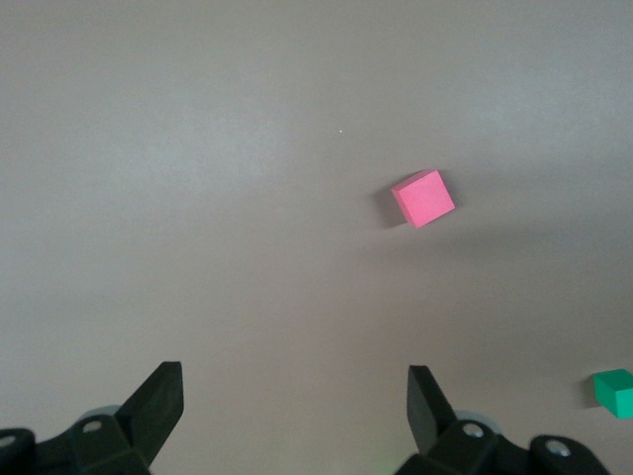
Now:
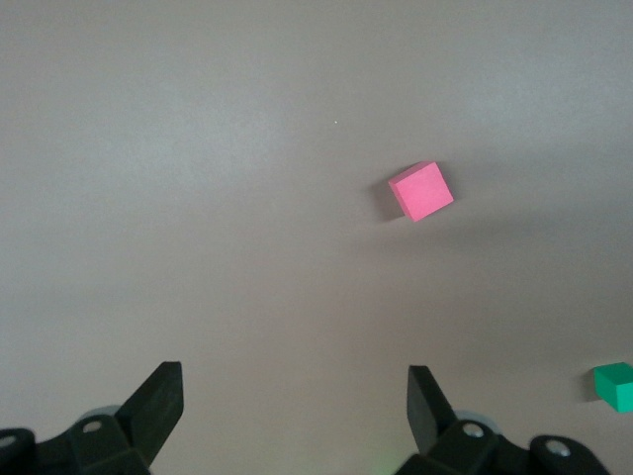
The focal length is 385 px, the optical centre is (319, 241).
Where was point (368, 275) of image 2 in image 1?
[371, 280]
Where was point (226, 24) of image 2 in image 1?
[235, 36]
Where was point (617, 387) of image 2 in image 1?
[616, 393]
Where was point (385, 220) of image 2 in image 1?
[388, 226]
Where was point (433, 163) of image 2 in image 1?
[435, 171]
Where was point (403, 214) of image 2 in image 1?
[405, 220]
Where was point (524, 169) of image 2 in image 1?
[524, 178]
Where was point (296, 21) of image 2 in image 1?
[303, 34]
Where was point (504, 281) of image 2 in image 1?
[505, 287]
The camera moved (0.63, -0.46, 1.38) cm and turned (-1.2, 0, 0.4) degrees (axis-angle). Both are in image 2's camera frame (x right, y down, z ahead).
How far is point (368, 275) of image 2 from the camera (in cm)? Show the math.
Match in image 1: (371, 280)
Lens distortion: small
Corrected for the turn = (371, 280) rotated by (1.2, 0, -0.4) degrees = (371, 272)
Disparity in x = 371 − 368 = 3 px, too small to triangulate
Estimated depth ≈ 59.7 cm
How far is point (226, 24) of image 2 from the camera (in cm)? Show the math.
Match in image 1: (235, 36)
Lens distortion: small
Corrected for the turn = (235, 36) rotated by (1.2, 0, -0.4) degrees = (233, 26)
Disparity in x = 233 − 226 = 7 px, too small to triangulate
Estimated depth ≈ 52.3 cm
